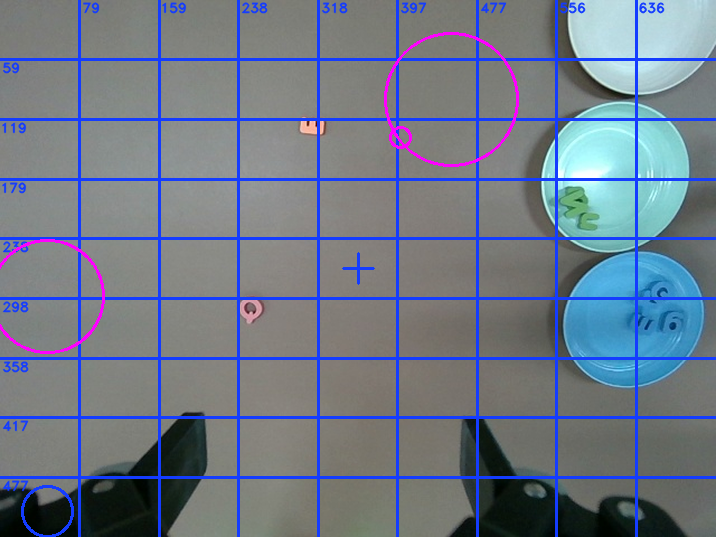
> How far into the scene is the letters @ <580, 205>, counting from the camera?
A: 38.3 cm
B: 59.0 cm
B
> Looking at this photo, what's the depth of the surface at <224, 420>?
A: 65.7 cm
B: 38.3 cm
A
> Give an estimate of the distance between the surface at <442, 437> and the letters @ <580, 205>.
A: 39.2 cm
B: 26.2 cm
A
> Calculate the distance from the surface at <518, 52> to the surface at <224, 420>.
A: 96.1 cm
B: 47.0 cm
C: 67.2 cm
C
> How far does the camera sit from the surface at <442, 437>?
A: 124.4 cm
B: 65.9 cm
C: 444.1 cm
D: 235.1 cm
B
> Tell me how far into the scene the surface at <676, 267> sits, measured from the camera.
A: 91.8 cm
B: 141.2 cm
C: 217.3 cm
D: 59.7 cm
D
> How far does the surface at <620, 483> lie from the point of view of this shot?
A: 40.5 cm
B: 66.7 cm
B
